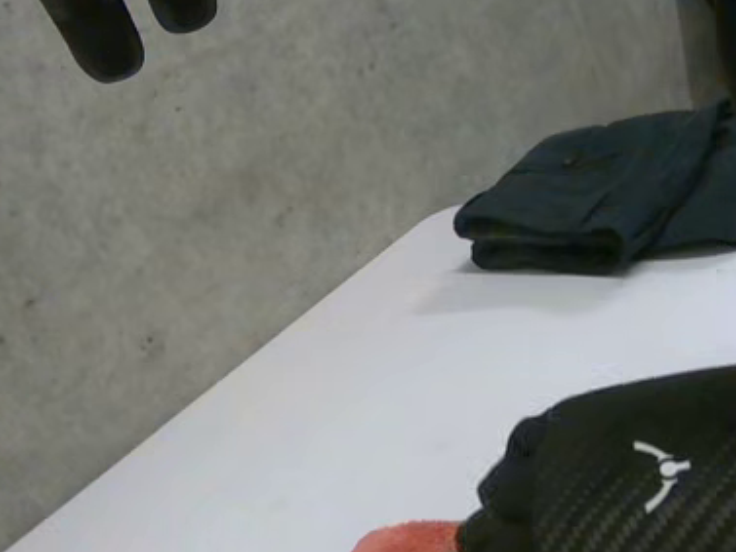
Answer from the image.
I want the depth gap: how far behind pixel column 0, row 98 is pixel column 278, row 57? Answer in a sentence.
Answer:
It's 0.202 m deeper.
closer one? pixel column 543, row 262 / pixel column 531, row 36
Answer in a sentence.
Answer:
The nearer one is pixel column 543, row 262.
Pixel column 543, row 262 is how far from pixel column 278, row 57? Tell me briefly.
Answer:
approx 0.404 m
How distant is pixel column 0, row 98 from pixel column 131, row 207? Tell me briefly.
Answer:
Roughly 0.148 m in a straight line.
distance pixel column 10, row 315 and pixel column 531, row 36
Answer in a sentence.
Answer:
They're about 0.888 m apart.
